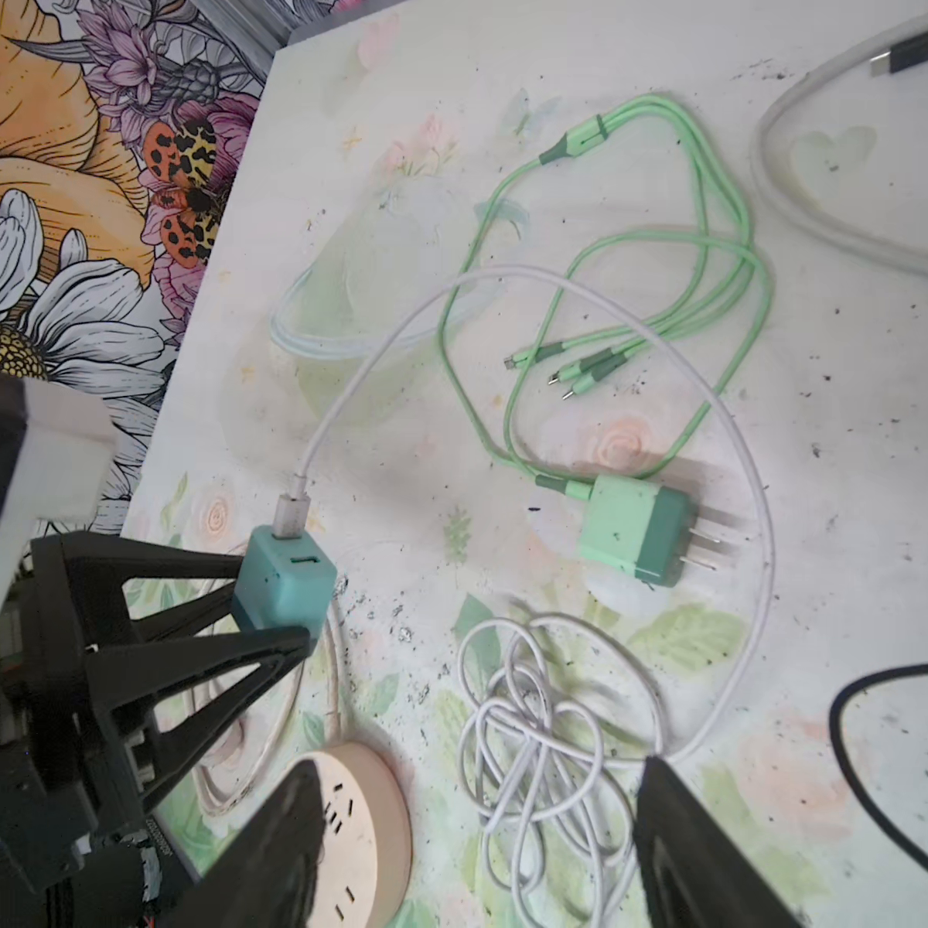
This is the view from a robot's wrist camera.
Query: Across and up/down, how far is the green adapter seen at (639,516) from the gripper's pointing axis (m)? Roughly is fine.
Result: right 0.08, then down 0.03
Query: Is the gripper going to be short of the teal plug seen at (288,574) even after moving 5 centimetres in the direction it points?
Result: Yes.
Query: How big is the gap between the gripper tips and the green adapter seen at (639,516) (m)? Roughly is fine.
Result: 0.16
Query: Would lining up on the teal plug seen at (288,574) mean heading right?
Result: No.
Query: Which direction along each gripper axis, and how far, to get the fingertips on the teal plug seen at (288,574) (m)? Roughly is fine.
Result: left 0.07, then down 0.04, then forward 0.11
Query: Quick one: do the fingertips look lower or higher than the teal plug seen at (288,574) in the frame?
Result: Lower.
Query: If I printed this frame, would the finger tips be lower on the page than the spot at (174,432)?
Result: Yes.
